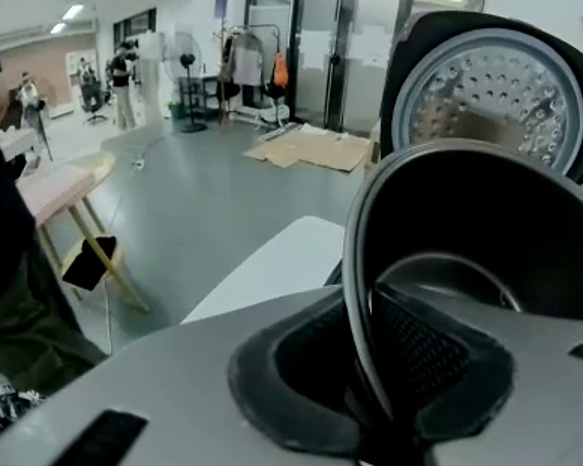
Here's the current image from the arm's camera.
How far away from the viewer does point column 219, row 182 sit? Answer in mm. 2185
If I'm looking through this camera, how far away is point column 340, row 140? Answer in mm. 2892
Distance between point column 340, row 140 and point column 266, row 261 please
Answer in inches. 111.1
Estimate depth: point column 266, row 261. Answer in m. 0.505
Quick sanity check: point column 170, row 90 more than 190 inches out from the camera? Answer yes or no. no
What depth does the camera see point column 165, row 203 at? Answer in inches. 76.7
